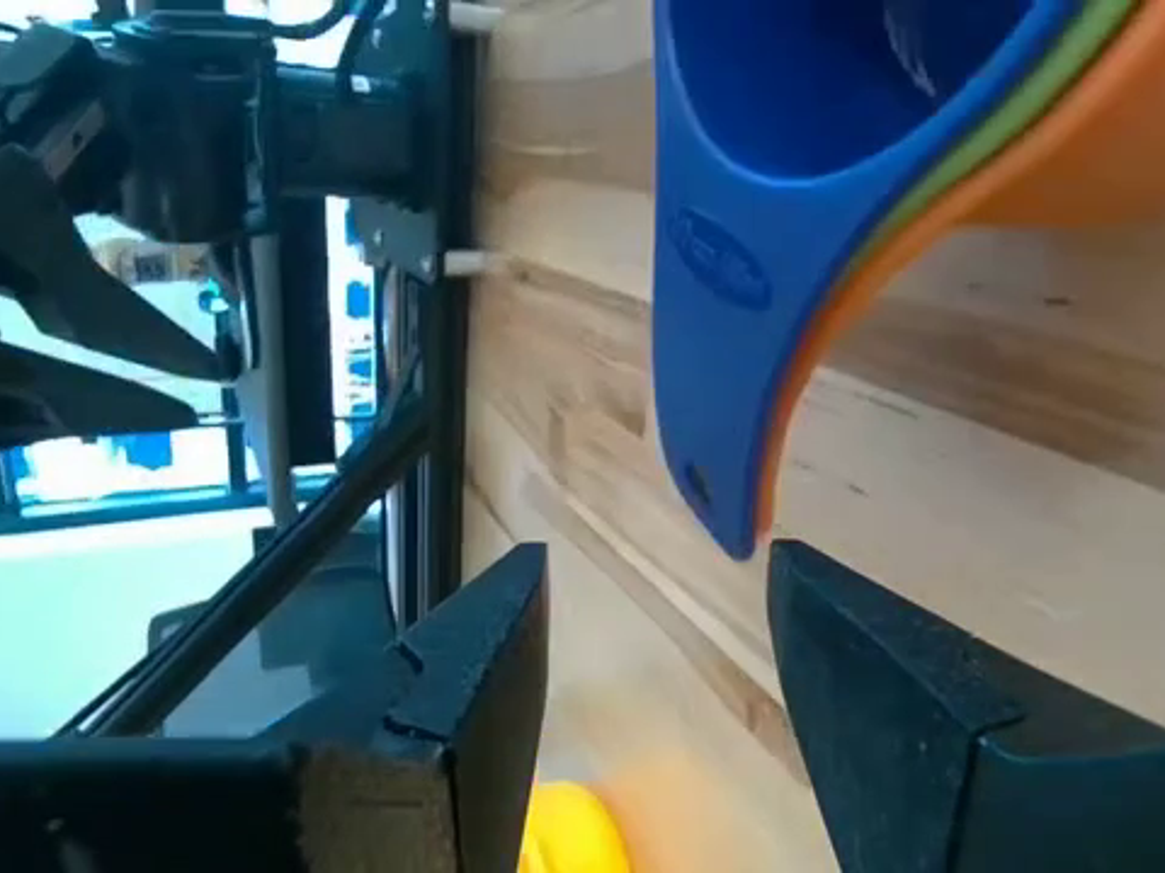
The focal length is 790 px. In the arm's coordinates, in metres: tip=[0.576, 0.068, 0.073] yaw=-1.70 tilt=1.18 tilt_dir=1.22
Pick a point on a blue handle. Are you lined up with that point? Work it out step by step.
Blue handle: at (823, 93)
Going straight down, the gripper lands at: (1028, 520)
Gap right in the image ~ -0.007 m
Gap up in the image ~ 0.068 m
Image right, in the arm's axes = (cos(yaw), sin(yaw)) = (cos(-1.70), sin(-1.70)) = (-0.129, -0.992)
Image up, in the arm's axes = (-sin(yaw), cos(yaw)) = (0.992, -0.129)
Move = gap right * image right + gap up * image up = -0.007 * (-0.129, -0.992) + 0.068 * (0.992, -0.129) = (0.068, -0.002) m
Target = tip + move = (0.576, 0.068) + (0.068, -0.002) = (0.644, 0.066) m
Length of the move = sqrt(0.068**2 + (-0.002)**2) = 0.068 m
Lined up (within 0.02 m)? 0.068 >= 0.02, so no
